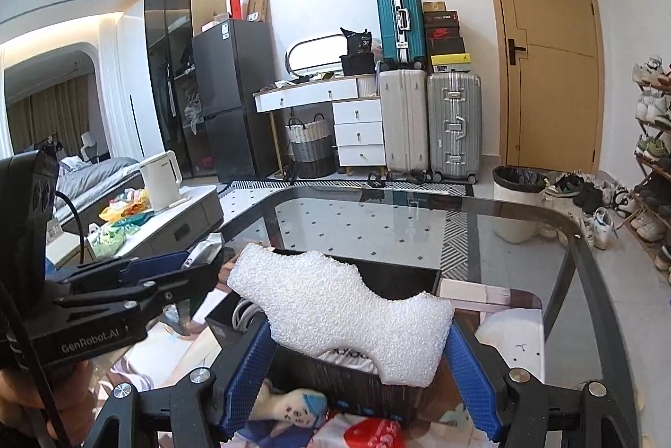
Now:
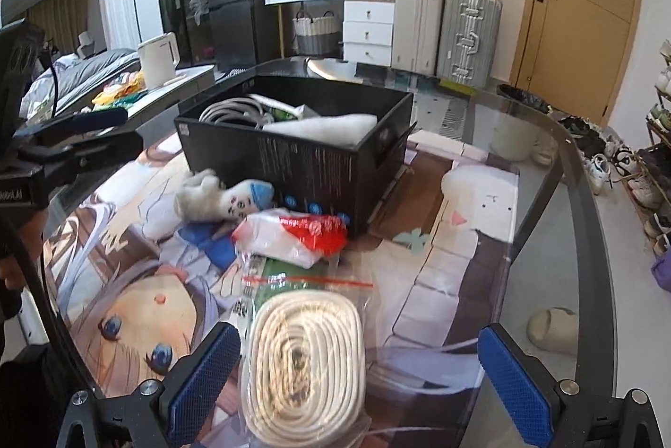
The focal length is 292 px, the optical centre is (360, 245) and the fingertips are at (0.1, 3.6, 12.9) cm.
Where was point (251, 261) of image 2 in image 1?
out of view
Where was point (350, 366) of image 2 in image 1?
out of view
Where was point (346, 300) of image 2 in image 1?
out of view
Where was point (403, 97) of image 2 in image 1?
[432, 281]
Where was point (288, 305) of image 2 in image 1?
out of view
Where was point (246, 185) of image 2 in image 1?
[299, 395]
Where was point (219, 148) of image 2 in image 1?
[264, 358]
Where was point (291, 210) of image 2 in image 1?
[345, 412]
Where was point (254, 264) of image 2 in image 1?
out of view
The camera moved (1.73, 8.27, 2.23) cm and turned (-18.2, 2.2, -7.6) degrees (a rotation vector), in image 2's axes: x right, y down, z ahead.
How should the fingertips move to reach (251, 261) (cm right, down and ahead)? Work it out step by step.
In image 1: out of view, so can't triangulate
Depth by eye ~ 17.2 cm
Right of the camera ~ -6.8 cm
Down from the camera ~ 1.0 cm
Offset = (right, down, depth) - fingertips = (-6.8, 1.0, 17.2) - (0.1, 3.6, 12.9) = (-6.9, -2.6, 4.3) cm
If I closed now, would that point be between the fingertips? no
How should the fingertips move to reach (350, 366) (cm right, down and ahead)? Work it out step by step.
In image 1: out of view, so can't triangulate
Depth by eye ~ 12.9 cm
Right of the camera ~ -0.4 cm
Down from the camera ~ 5.7 cm
Offset = (right, down, depth) - fingertips = (-0.4, 5.7, 12.9) - (0.1, 3.6, 12.9) = (-0.5, 2.1, 0.0) cm
If I closed now, would that point be between the fingertips? no
